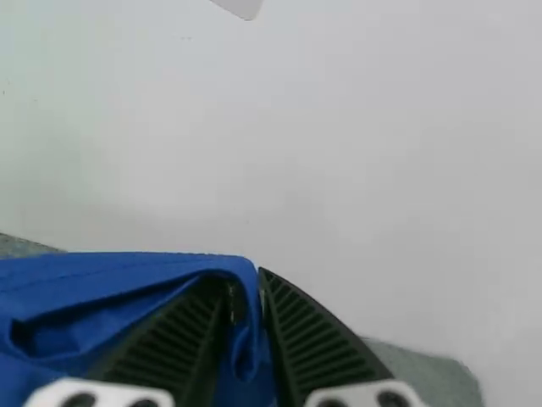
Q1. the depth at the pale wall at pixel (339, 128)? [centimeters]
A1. The depth is 39.8 centimeters.

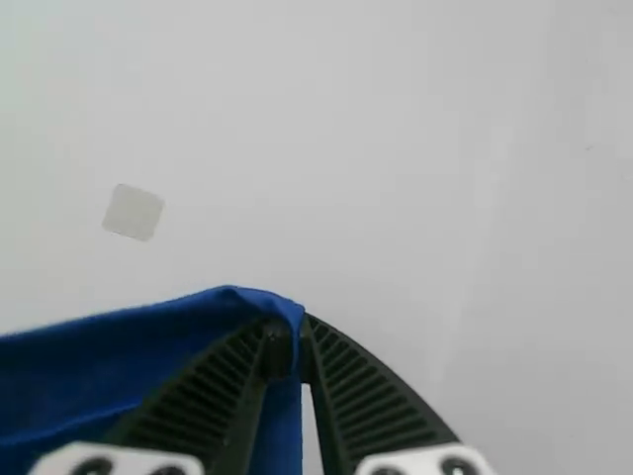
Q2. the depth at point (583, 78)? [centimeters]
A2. The depth is 63.3 centimeters.

